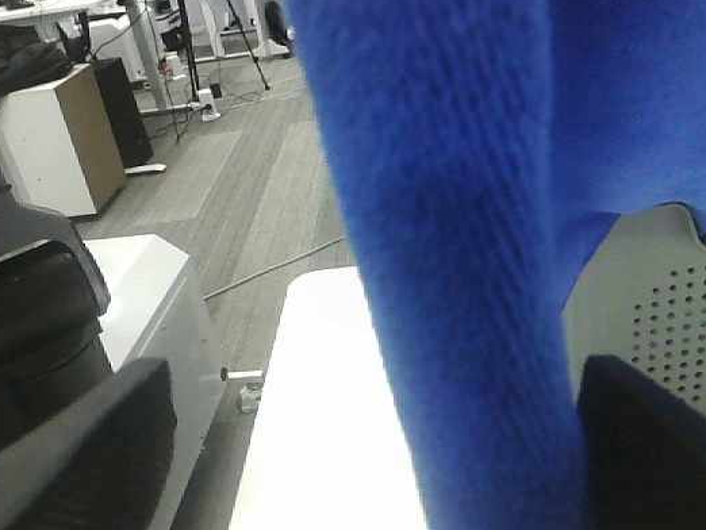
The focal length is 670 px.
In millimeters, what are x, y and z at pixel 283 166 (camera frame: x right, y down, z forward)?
(-271, -382, 2620)

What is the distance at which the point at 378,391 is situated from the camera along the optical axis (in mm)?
549

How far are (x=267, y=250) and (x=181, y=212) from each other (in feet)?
1.654

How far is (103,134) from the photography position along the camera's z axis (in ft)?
8.198

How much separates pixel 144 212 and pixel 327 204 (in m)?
0.695

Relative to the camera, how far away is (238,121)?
10.482 ft

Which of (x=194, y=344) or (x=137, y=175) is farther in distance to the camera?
(x=137, y=175)

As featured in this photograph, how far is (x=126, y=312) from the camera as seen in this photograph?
1.179 meters

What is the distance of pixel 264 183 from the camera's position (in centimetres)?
252.4

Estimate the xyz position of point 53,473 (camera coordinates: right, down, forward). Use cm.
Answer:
(-3.5, 2.4, 8.2)

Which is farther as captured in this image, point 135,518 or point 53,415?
point 53,415

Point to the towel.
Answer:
(467, 268)

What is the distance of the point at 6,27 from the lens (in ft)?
7.532

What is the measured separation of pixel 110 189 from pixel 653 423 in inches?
103.71

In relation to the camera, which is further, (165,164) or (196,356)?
(165,164)

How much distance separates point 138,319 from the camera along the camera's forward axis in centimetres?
118.7

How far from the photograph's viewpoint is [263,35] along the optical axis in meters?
3.923

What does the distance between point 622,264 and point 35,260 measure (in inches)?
13.89
